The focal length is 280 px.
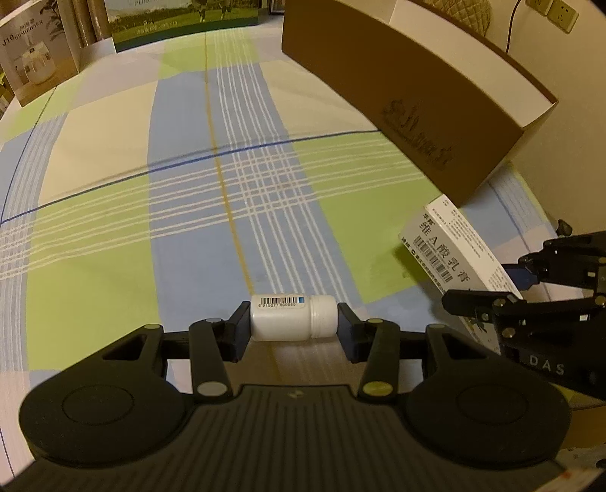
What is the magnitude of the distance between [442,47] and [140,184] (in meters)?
0.492

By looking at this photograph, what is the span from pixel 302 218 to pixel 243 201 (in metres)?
0.051

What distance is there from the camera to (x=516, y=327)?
0.352 feet

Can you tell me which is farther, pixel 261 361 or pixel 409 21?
pixel 409 21

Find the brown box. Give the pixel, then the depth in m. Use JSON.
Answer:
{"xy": [416, 101], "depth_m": 0.226}

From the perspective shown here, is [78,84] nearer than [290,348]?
No

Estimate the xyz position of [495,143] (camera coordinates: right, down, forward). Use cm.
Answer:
(16.2, -7.8, 17.7)

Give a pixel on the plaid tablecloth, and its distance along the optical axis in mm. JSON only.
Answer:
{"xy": [227, 170], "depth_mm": 245}

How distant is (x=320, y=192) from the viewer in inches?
9.60

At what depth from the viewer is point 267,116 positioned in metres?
0.284

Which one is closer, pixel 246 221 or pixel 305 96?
pixel 246 221

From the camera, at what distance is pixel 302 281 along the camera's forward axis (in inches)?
8.07

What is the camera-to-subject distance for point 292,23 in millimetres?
301

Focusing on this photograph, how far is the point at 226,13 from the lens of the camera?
363 millimetres

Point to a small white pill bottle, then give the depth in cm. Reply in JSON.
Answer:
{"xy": [293, 318], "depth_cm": 13.4}

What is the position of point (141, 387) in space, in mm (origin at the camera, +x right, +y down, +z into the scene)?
(-38, 36, 55)

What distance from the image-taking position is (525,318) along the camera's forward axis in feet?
0.339

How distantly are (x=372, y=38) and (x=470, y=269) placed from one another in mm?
233

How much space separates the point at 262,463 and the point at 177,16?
21.70 inches

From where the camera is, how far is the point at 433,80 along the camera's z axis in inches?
7.72
